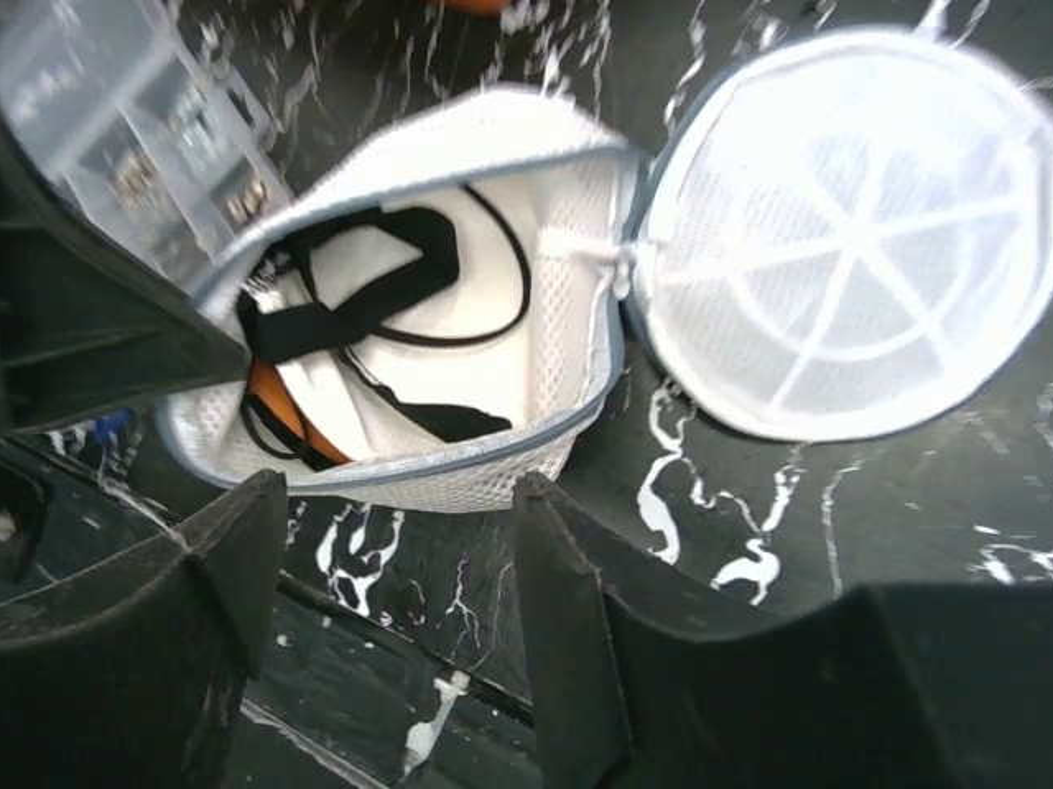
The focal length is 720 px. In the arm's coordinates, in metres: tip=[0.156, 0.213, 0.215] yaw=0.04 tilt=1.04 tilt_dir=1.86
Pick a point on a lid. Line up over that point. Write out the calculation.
Lid: at (854, 234)
Spot straight below the gripper: (580, 481)
Offset right in the image ≈ 0.119 m
Offset up in the image ≈ 0.102 m
Image right, in the arm's axes = (cos(yaw), sin(yaw)) = (cos(0.04), sin(0.04)) = (0.999, 0.040)
Image up, in the arm's axes = (-sin(yaw), cos(yaw)) = (-0.040, 0.999)
Move = offset right × image right + offset up × image up = 0.119 × (0.999, 0.040) + 0.102 × (-0.040, 0.999) = (0.115, 0.107) m
New position = tip + move = (0.156, 0.213) + (0.115, 0.107) = (0.271, 0.320) m
Length of the move = √(0.115² + 0.107²) = 0.157 m
Already lined up (within 0.02 m)? 0.157 ≥ 0.02, so no
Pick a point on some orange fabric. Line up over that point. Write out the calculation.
Orange fabric: at (264, 382)
Spot straight below the gripper: (580, 481)
Offset right in the image ≈ -0.096 m
Offset up in the image ≈ 0.040 m
Image right, in the arm's axes = (cos(yaw), sin(yaw)) = (cos(0.04), sin(0.04)) = (0.999, 0.040)
Image up, in the arm's axes = (-sin(yaw), cos(yaw)) = (-0.040, 0.999)
Move = offset right × image right + offset up × image up = -0.096 × (0.999, 0.040) + 0.040 × (-0.040, 0.999) = (-0.098, 0.036) m
New position = tip + move = (0.156, 0.213) + (-0.098, 0.036) = (0.058, 0.249) m
Length of the move = √((-0.098)² + 0.036²) = 0.104 m
Already lined up (within 0.02 m)? 0.104 ≥ 0.02, so no
